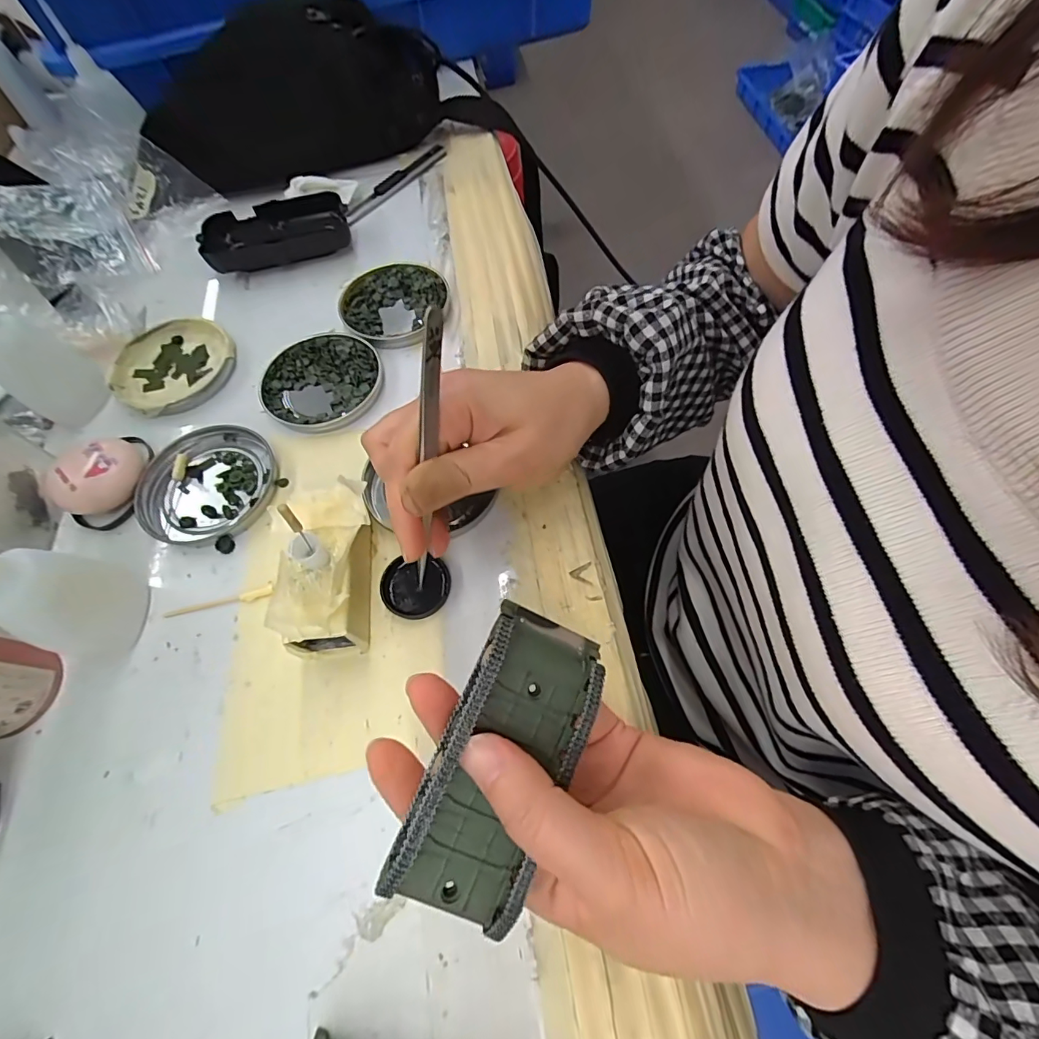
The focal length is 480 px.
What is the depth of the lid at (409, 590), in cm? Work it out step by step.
Edges: (379, 588), (451, 588)
Actual size ≈ 3.8 cm
Apparent size = 451 - 379 = 72 px
Distance = focal length * actual size / apparent size = 480 * 3.8 / 72 = 25.3 cm
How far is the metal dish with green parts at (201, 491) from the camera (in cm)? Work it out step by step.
Edges: (135, 489), (276, 489)
Actual size ≈ 8.4 cm
Apparent size = 276 - 135 = 141 px
Distance = focal length * actual size / apparent size = 480 * 8.4 / 141 = 28.6 cm
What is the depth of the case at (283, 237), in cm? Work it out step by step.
Edges: (198, 250), (347, 218)
Actual size ≈ 12.1 cm
Apparent size = sqrt((347 - 198)^2 + (250 - 218)^2) = 152 px
Distance = focal length * actual size / apparent size = 480 * 12.1 / 152 = 38.2 cm
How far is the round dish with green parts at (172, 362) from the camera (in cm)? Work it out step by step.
Edges: (111, 368), (234, 368)
Actual size ≈ 8.5 cm
Apparent size = 234 - 111 = 123 px
Distance = focal length * actual size / apparent size = 480 * 8.5 / 123 = 33.2 cm
